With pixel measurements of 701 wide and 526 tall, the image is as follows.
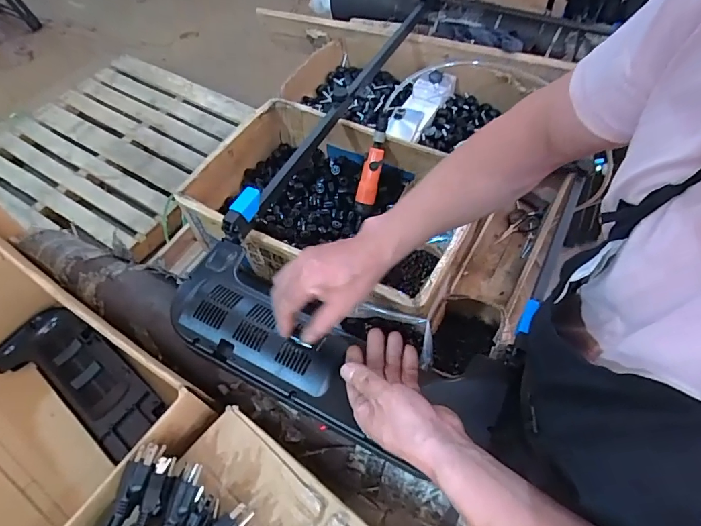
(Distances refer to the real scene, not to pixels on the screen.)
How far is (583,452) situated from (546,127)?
31.1 cm

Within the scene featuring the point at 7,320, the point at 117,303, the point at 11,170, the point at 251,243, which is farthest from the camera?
the point at 11,170

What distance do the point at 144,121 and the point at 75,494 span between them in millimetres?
1916

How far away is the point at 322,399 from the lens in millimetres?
553

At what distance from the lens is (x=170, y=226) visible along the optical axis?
1.81 metres

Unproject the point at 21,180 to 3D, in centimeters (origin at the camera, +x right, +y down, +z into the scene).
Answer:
(-150.7, -38.0, 200.4)

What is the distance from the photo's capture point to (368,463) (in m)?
0.56

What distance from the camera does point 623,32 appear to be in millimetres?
374

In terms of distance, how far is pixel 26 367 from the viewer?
838 mm

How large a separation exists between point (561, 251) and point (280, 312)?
1.399 ft

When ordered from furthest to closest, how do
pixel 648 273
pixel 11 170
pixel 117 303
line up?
pixel 11 170 → pixel 117 303 → pixel 648 273

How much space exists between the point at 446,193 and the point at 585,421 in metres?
0.26

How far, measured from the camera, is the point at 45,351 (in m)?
0.84

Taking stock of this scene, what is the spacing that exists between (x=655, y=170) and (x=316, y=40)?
1088 millimetres

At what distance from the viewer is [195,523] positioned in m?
0.45

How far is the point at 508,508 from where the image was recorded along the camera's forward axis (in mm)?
369

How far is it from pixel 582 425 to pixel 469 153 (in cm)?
29.2

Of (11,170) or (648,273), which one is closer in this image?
(648,273)

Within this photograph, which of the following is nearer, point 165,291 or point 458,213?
point 458,213

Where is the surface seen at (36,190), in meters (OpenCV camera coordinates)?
(-1.402, -0.325, 1.956)

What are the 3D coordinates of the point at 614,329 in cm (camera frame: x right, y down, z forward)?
(21.2, 5.3, 35.3)

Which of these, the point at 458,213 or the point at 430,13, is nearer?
the point at 458,213

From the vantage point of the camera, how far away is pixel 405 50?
1.09 m
